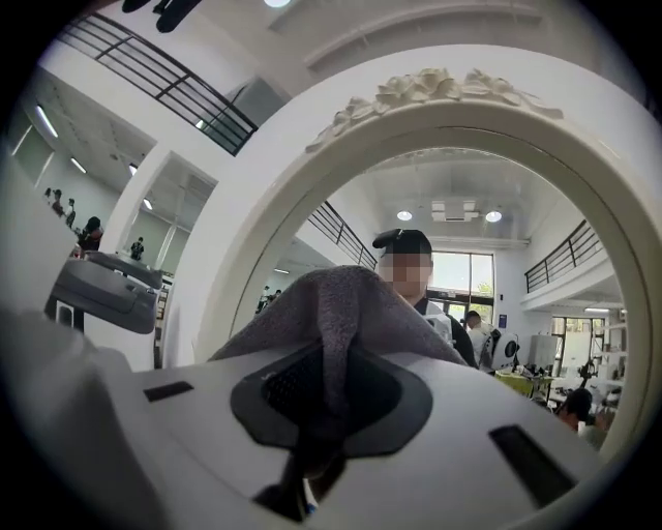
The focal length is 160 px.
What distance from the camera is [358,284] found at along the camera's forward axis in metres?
0.10

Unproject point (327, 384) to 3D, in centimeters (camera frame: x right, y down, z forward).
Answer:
(-0.4, 8.2, 9.1)

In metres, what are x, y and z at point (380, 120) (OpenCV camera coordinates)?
(0.057, -0.174, 0.147)

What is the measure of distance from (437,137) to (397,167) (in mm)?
5327

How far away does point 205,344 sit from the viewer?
0.17m

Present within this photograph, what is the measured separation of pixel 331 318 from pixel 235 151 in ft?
10.00

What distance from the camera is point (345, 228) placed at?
4.45 meters

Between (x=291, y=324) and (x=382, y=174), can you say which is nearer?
(x=291, y=324)

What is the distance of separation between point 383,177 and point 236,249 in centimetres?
560.8

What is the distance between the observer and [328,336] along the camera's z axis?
0.09 m

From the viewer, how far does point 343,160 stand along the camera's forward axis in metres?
0.19

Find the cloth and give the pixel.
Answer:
(336,310)

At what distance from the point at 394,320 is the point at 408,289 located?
0.46m

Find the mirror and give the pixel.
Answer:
[486,239]

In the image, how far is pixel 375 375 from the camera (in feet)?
0.22

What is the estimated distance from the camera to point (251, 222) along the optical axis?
20.4 cm

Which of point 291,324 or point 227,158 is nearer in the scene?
point 291,324

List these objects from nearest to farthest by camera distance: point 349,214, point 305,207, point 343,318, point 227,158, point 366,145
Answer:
1. point 343,318
2. point 366,145
3. point 305,207
4. point 227,158
5. point 349,214

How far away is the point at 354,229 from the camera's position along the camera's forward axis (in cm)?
478.0
